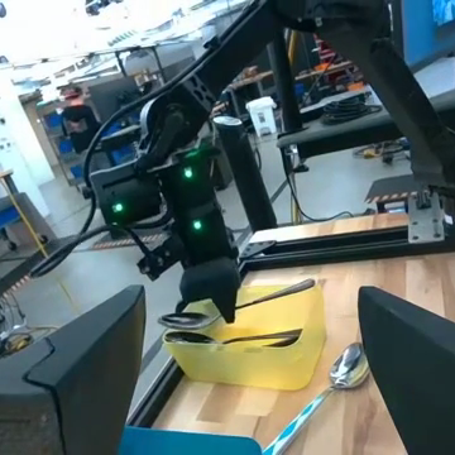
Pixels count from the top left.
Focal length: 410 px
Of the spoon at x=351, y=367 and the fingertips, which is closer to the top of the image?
The fingertips
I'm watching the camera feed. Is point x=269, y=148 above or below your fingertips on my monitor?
Above
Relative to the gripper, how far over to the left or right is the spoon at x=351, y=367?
Right 13.6 centimeters
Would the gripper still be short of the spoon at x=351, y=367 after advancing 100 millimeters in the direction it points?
Yes
